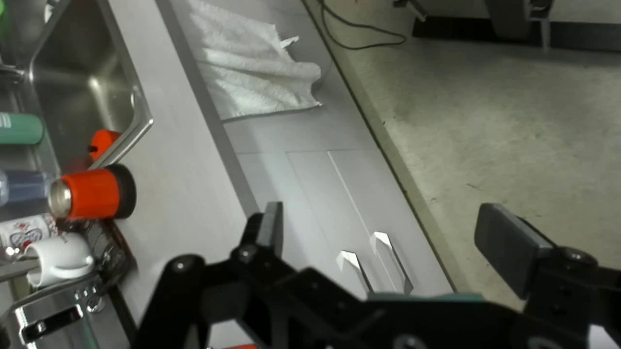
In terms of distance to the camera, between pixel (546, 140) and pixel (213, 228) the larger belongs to pixel (546, 140).
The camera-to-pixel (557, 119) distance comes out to 1109 mm.
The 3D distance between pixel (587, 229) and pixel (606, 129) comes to 304 mm.
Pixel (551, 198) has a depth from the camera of 1129 mm.
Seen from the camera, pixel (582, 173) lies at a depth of 1081 mm.
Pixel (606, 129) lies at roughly 1043 mm from the camera.
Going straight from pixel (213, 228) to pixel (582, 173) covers 1104 mm.
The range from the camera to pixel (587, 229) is 1088 mm.
